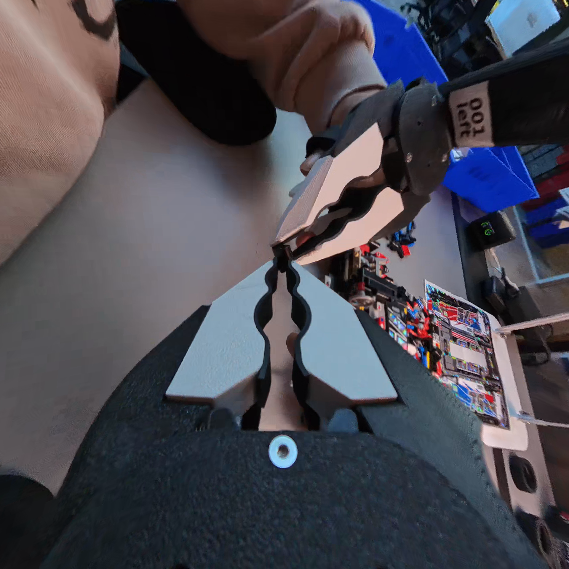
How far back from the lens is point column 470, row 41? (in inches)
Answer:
That's 97.7 inches.
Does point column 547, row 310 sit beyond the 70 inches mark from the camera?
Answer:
yes
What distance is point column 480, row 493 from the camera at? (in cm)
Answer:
Its depth is about 4.7 centimetres.
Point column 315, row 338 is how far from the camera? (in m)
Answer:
About 0.082 metres.
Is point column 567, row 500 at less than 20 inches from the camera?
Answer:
no
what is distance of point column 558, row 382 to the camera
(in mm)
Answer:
2432 millimetres from the camera.
